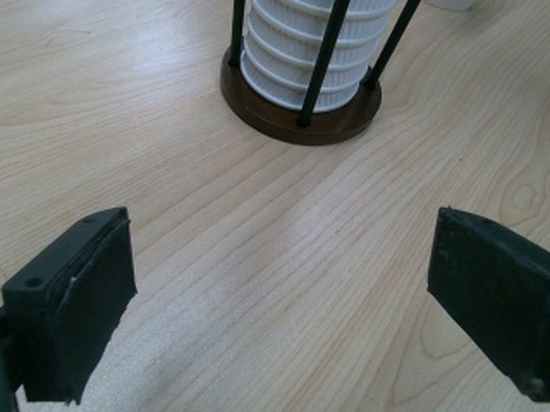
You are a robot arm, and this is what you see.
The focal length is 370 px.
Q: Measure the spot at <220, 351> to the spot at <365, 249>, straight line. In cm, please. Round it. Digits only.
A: 9
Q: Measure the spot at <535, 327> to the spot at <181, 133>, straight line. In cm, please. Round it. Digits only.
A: 19
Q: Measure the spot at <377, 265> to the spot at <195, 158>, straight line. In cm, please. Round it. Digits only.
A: 11
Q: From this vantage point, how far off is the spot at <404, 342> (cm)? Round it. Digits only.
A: 17
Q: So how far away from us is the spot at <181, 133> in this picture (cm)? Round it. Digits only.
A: 22
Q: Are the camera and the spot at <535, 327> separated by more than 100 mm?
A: no
